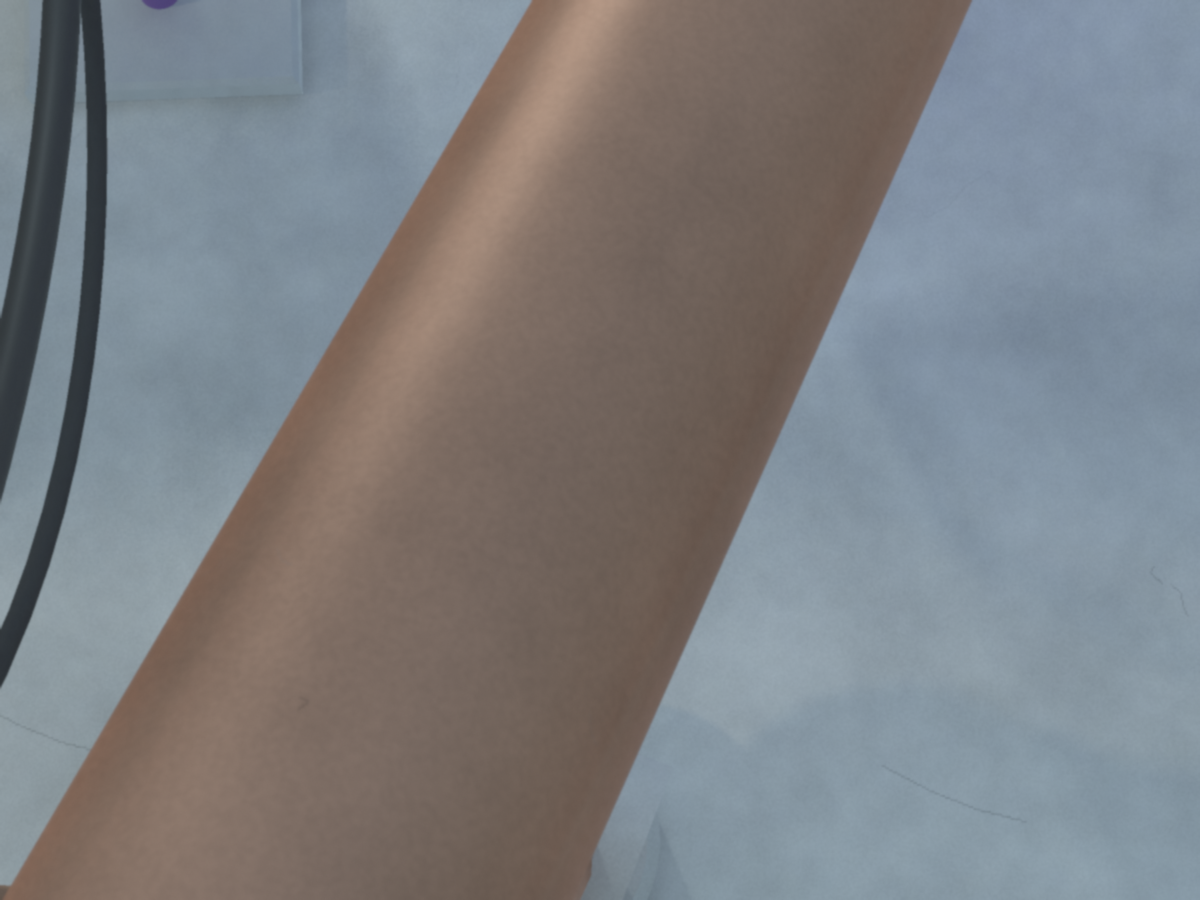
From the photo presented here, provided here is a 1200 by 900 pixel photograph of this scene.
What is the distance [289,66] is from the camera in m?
0.886

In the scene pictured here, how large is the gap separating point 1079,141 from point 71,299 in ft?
1.108

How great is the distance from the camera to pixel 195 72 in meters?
0.886

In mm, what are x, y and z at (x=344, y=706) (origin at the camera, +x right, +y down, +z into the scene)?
(-23, 24, 248)

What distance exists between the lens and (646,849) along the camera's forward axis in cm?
82.1

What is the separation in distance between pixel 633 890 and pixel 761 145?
0.547m

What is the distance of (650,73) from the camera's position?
29.8 cm

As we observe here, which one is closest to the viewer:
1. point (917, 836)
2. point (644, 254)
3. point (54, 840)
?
point (54, 840)

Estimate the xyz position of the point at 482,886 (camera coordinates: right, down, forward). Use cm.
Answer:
(-1.1, 4.0, 24.8)

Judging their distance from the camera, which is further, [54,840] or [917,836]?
[917,836]

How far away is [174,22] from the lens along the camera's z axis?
0.889 meters

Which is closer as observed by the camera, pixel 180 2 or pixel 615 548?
pixel 615 548

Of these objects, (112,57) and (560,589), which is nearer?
(560,589)

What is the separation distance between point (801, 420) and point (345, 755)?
0.642 metres

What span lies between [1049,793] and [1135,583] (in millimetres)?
74

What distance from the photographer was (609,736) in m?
0.265

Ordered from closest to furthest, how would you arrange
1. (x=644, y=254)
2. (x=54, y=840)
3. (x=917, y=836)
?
(x=54, y=840) < (x=644, y=254) < (x=917, y=836)

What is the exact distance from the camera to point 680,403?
0.279 meters

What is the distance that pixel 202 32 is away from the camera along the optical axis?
88.8cm

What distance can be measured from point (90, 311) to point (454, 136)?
1.468 ft

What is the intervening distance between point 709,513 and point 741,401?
0.045 feet

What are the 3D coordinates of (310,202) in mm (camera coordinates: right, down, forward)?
(-96, -82, 893)

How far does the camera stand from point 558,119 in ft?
0.967
